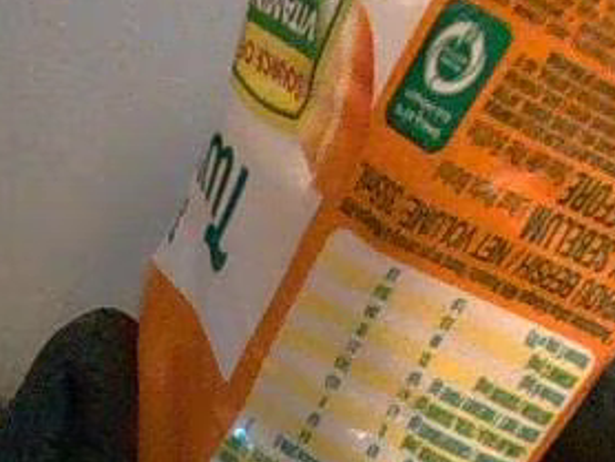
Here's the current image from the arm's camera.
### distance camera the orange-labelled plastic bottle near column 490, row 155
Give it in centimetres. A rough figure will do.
6 cm

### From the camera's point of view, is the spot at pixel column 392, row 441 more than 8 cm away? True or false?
false

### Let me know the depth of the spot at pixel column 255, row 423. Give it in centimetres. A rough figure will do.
7 cm

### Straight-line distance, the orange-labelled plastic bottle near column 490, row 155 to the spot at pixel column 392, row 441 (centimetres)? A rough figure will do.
2 cm

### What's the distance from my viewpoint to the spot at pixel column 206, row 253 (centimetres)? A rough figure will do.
7 cm

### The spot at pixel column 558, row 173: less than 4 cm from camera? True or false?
false

